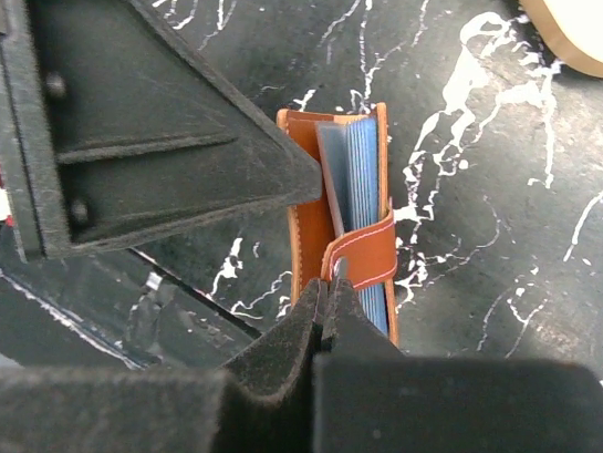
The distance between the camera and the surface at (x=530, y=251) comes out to 0.237 metres.
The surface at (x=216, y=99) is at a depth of 0.136 metres.
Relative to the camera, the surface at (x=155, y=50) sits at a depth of 0.126 metres.
